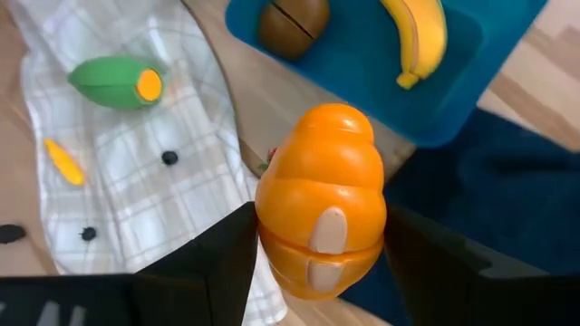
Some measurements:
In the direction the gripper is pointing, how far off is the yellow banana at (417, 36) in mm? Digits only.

143

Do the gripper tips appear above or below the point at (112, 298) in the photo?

above

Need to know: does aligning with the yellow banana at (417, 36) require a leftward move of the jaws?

no

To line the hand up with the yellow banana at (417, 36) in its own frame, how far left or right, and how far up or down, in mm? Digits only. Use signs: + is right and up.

(80, 67)

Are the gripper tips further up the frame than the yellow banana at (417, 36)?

no

